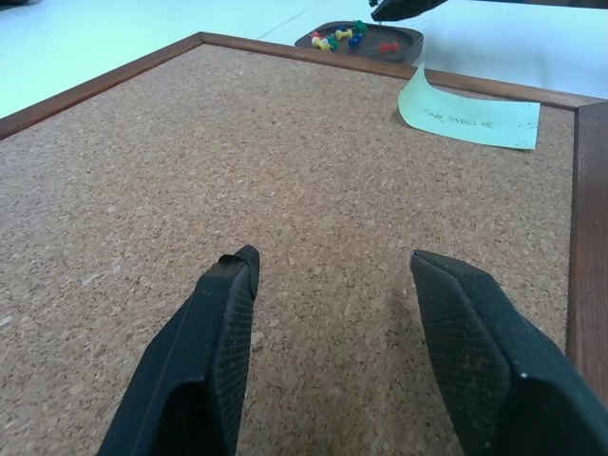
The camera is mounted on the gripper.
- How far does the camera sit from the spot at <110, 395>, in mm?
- 94 millimetres from the camera.
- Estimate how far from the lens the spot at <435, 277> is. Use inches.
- About 3.8 inches.
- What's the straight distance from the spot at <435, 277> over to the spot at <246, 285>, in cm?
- Looks like 5.0 centimetres.
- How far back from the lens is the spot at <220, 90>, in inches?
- Approximately 8.9 inches.
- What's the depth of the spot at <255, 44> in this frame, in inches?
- Roughly 11.1 inches.
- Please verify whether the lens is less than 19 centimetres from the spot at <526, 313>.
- Yes
